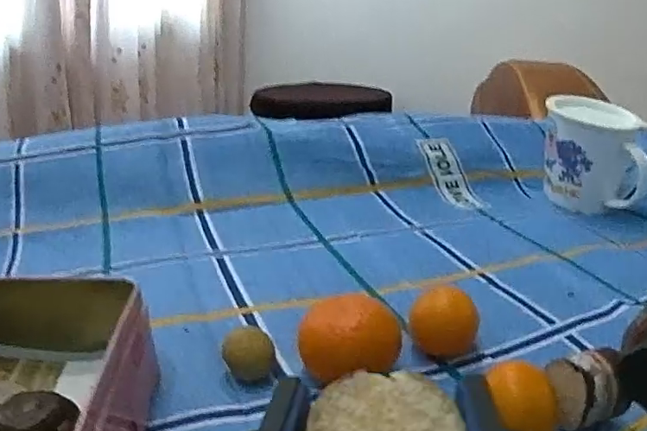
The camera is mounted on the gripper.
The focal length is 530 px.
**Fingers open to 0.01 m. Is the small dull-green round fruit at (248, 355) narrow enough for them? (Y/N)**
N

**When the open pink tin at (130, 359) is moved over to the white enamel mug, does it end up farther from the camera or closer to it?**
farther

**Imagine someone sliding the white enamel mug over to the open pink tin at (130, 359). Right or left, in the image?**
left

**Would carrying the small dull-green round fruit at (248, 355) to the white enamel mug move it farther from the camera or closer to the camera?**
farther

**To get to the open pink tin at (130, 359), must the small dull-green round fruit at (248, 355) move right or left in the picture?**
left

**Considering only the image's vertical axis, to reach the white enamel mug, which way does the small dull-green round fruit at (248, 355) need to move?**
up

